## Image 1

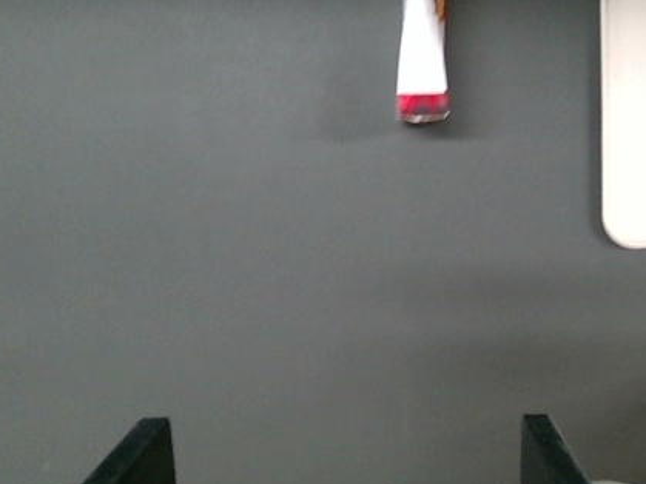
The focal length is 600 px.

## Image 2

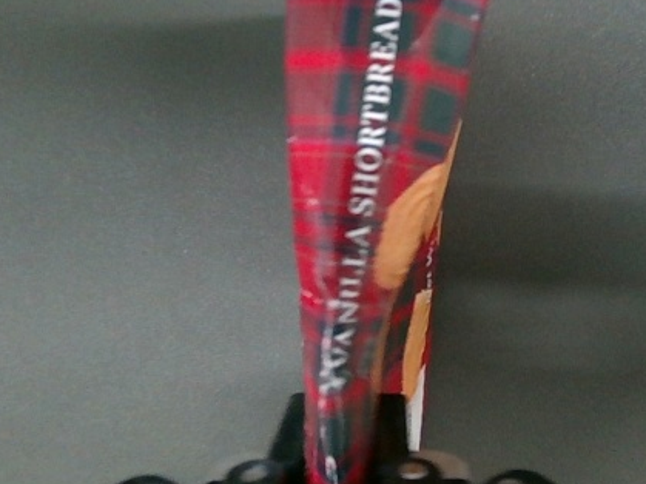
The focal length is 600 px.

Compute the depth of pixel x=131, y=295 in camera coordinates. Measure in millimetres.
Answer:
231
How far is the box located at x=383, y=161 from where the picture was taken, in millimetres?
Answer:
104
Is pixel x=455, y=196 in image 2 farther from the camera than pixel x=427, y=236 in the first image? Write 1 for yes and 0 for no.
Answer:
0
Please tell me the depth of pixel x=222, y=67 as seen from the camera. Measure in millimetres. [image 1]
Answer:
580
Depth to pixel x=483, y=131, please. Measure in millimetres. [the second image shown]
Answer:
211
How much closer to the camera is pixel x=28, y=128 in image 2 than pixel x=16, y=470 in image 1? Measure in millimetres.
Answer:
447
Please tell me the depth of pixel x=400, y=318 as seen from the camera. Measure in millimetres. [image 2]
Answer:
161
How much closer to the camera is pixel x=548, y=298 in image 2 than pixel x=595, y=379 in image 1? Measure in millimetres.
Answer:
373
